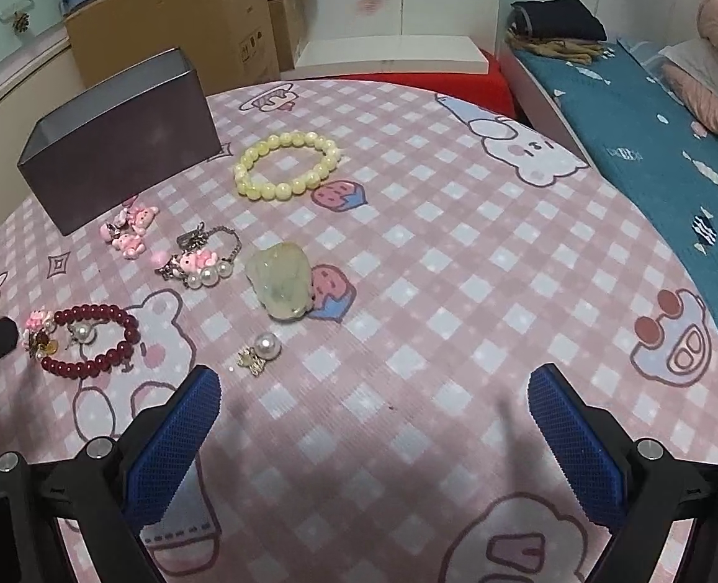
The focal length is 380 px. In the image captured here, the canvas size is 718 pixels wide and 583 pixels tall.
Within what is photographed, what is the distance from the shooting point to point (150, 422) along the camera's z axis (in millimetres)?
79

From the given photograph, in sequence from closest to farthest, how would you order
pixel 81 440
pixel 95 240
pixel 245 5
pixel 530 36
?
pixel 81 440 < pixel 95 240 < pixel 245 5 < pixel 530 36

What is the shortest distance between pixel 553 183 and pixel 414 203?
9.3 centimetres

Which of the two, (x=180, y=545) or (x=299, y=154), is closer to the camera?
(x=180, y=545)

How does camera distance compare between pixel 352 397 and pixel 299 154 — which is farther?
pixel 299 154

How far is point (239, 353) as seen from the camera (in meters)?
0.162

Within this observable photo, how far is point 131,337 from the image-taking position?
16.6 centimetres

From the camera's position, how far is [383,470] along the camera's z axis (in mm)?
130

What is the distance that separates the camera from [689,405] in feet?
0.398

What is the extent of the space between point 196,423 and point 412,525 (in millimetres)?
81

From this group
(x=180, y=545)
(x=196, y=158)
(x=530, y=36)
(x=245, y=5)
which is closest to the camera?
(x=180, y=545)

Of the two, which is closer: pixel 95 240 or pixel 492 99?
pixel 95 240

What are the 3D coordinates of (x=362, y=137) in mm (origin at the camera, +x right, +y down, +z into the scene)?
(2, -106, 251)

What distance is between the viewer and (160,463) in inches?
2.88

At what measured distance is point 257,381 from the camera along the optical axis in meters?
0.155

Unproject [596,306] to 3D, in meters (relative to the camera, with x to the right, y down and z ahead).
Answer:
(0.113, 0.009, 0.159)

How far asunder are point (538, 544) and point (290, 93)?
35.5cm

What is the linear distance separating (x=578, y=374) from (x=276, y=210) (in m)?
0.179

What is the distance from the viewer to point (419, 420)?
5.51 inches

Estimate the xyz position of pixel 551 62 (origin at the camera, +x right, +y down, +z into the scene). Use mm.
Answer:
(631, -744, 976)

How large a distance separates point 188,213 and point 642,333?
0.264m

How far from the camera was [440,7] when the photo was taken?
1.138 m

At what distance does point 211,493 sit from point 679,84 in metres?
1.569
